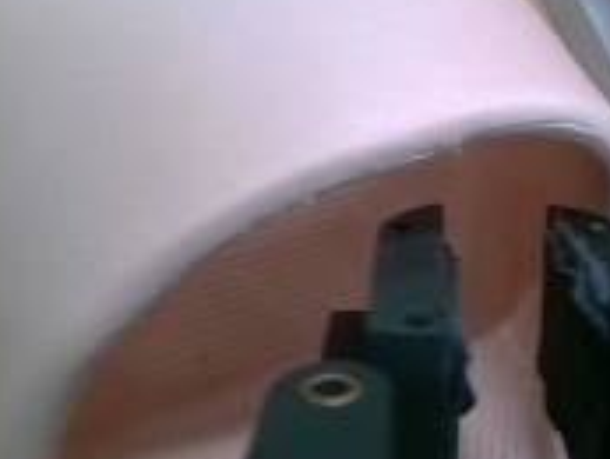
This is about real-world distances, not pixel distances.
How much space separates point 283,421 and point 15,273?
36 millimetres

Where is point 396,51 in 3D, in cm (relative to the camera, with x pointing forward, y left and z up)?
(9.6, -1.2, 2.2)

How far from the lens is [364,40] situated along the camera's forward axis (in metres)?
0.097

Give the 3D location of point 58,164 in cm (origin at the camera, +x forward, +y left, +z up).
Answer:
(10.0, 3.0, 0.8)

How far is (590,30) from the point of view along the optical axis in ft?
0.600

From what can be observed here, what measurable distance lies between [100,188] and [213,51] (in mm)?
22

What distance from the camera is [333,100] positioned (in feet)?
0.302

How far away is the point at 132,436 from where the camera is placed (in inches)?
4.98

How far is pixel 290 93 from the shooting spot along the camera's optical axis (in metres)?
0.093

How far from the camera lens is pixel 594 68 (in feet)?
0.609

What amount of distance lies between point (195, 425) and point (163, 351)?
0.55 inches

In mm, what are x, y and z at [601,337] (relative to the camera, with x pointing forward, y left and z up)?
(77, -31, -11)

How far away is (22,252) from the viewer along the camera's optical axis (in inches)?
3.51

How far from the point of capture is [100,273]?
77 mm

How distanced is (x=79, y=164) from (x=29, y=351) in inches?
1.06

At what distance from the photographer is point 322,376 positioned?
0.249 feet

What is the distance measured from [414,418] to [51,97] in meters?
0.063

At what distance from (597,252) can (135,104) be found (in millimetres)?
59
